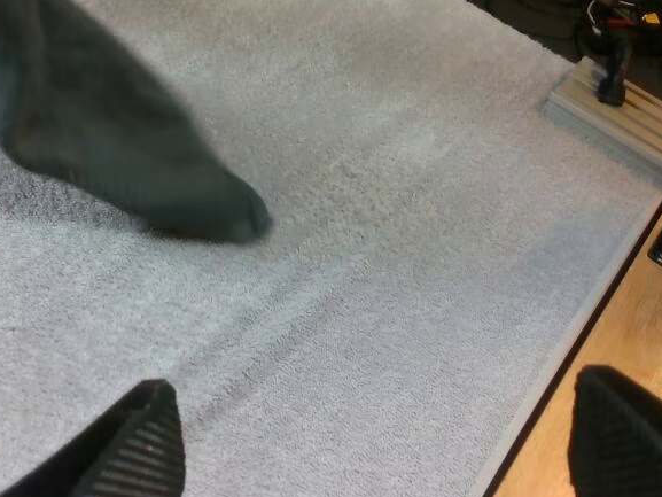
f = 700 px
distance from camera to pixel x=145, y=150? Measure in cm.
Pixel x=145, y=150 is at a depth of 44.8 centimeters.

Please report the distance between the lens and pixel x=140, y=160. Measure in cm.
The distance between the lens and pixel x=140, y=160 is 44.6 centimeters.

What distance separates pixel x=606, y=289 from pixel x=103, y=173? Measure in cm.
The distance separating pixel x=606, y=289 and pixel x=103, y=173 is roughly 34.6 centimeters.

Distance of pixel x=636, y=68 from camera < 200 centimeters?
Yes

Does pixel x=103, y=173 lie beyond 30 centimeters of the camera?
Yes

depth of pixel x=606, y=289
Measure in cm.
In this image, the depth of pixel x=606, y=289 is roughly 48.8 centimeters.

